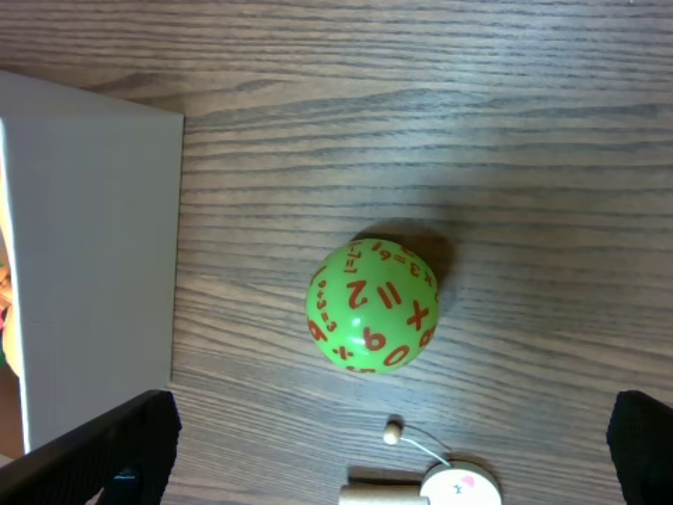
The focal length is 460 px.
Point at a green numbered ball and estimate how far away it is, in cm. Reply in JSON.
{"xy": [372, 305], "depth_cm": 19.5}
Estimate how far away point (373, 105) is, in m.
0.231
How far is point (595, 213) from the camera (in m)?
0.222
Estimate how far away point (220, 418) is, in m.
0.317
